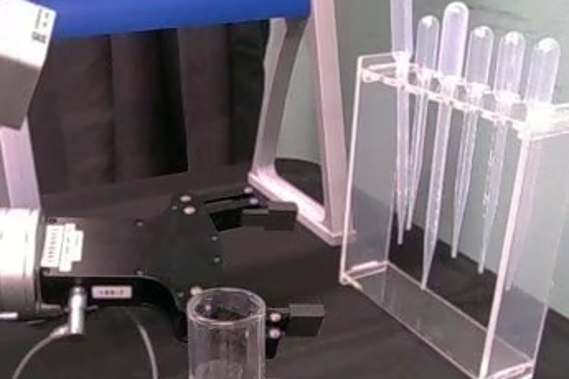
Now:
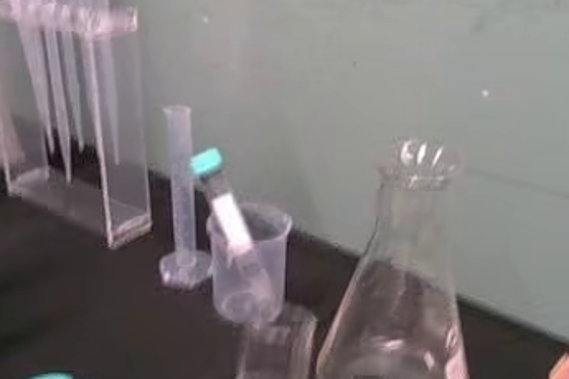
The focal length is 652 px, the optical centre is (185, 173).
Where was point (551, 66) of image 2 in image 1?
out of view
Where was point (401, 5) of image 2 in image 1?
out of view
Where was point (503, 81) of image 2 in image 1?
out of view
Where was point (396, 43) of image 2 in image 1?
out of view
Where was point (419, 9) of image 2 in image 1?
out of view
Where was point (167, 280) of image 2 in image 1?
out of view
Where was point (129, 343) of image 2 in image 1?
out of view
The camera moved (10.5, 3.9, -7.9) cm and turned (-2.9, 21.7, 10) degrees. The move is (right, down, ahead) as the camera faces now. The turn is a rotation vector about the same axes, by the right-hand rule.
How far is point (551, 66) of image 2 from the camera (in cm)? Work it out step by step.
In image 1: out of view, so can't triangulate
Depth by eye ≈ 61.0 cm
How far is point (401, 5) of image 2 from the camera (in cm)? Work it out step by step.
In image 1: out of view, so can't triangulate
Depth by eye ≈ 70.1 cm
